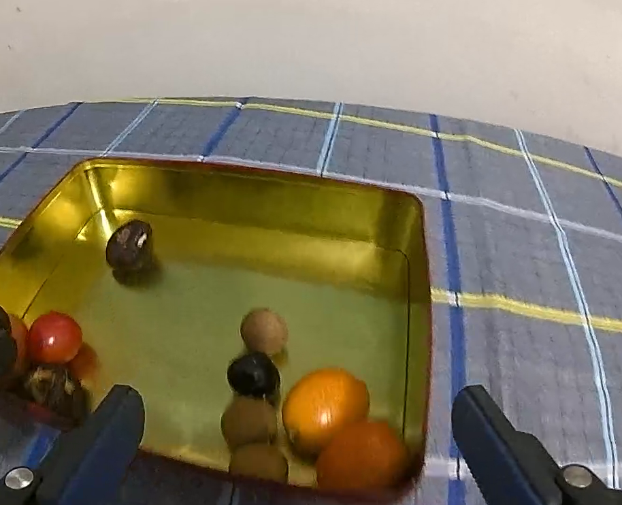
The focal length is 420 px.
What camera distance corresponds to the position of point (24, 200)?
0.31 metres

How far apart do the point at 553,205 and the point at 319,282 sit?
241 millimetres

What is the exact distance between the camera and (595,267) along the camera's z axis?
28.3 cm

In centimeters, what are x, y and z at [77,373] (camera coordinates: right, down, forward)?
(-12.8, 6.6, 19.7)

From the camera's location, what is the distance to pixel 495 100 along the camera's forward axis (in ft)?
1.73

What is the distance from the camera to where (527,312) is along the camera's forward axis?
0.25m

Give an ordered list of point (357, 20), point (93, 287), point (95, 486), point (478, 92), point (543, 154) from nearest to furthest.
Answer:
1. point (95, 486)
2. point (93, 287)
3. point (543, 154)
4. point (357, 20)
5. point (478, 92)

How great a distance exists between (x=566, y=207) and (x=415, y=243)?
0.21 metres

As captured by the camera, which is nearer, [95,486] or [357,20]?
[95,486]

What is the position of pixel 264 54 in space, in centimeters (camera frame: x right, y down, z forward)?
(-6.1, -26.9, 52.1)

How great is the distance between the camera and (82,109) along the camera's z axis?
1.403 feet

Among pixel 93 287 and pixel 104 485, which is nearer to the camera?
pixel 104 485

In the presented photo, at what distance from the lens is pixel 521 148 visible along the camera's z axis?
40.7 centimetres

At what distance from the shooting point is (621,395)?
201mm

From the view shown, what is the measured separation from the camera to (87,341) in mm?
213

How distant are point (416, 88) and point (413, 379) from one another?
0.46 metres

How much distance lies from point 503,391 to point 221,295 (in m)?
0.17

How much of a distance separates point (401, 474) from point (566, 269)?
8.90 inches

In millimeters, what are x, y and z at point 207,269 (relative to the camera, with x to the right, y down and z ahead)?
(-65, 10, 258)

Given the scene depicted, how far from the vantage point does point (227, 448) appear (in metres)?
0.18

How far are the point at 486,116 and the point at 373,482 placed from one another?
1.801 ft

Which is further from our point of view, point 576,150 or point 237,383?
point 576,150

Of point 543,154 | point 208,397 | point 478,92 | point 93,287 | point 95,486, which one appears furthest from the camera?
point 478,92
